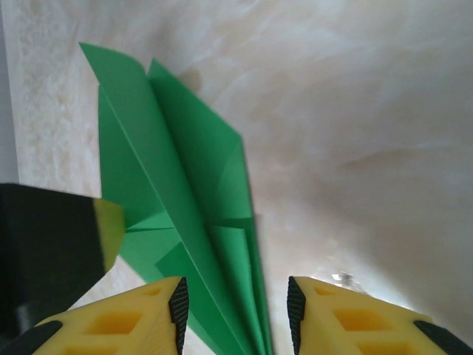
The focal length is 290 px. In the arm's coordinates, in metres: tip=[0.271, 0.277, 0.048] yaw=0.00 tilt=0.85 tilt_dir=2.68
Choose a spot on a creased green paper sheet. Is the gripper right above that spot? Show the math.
Creased green paper sheet: pixel (173, 166)
Spot straight below the gripper: (305, 258)
Gap right in the image ≈ -0.070 m
Gap up in the image ≈ 0.036 m
Image right, in the arm's axes = (cos(yaw), sin(yaw)) = (cos(0.00), sin(0.00)) = (1.000, 0.000)
Image up, in the arm's axes = (-sin(yaw), cos(yaw)) = (0.000, 1.000)
Move = gap right × image right + gap up × image up = -0.070 × (1.000, 0.000) + 0.036 × (0.000, 1.000) = (-0.070, 0.036) m
New position = tip + move = (0.271, 0.277) + (-0.070, 0.036) = (0.201, 0.313) m
Distance to move = √((-0.070)² + 0.036²) = 0.079 m
Lined up (within 0.02 m)? 0.079 ≥ 0.02, so no
